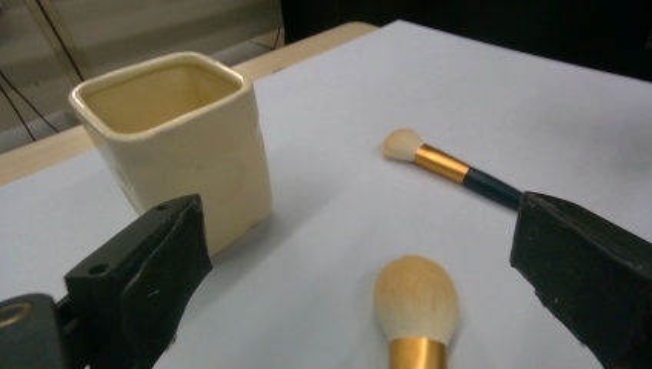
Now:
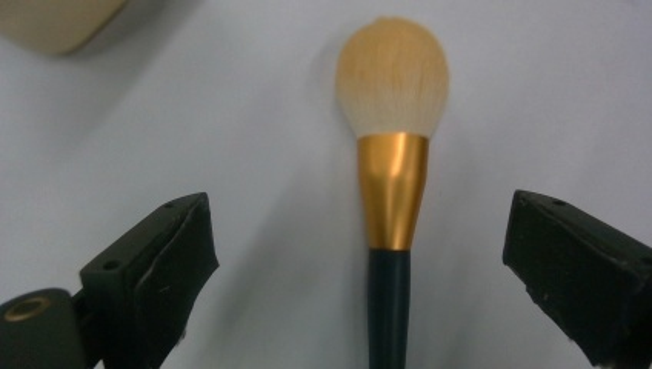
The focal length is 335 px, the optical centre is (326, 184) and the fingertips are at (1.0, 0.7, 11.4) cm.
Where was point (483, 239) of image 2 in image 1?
out of view
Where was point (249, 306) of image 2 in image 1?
out of view
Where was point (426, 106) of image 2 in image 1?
[441, 318]
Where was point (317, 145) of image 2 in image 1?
[358, 349]
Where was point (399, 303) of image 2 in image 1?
out of view
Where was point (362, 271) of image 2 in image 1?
out of view
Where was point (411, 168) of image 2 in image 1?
[433, 366]
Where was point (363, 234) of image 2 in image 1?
out of view
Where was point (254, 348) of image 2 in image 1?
out of view
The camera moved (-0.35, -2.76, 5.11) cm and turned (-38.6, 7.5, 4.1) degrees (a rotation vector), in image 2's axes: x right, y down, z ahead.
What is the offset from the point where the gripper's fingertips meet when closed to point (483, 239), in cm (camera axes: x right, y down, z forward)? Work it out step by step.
Match in image 1: out of view, so can't triangulate
Depth by eye ≈ 15.1 cm
Right of the camera = (x − centre x) × depth / focal length = (483 − 326) × 15.1 / 335 = 7.1 cm
Down from the camera = (y − centre y) × depth / focal length = (239 − 184) × 15.1 / 335 = 2.5 cm
From the fingertips = (right, down, depth) − fingertips = (7.1, 2.5, 15.1) − (1.0, 0.7, 11.4) = (6.1, 1.8, 3.7) cm
Between the fingers? no
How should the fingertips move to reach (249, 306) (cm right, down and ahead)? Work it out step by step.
Match in image 1: out of view, so can't triangulate
Depth by eye ≈ 13.9 cm
Right of the camera = (x − centre x) × depth / focal length = (249 − 326) × 13.9 / 335 = -3.2 cm
Down from the camera = (y − centre y) × depth / focal length = (306 − 184) × 13.9 / 335 = 5.1 cm
From the fingertips = (right, down, depth) − fingertips = (-3.2, 5.1, 13.9) − (1.0, 0.7, 11.4) = (-4.2, 4.4, 2.5) cm
Between the fingers? no
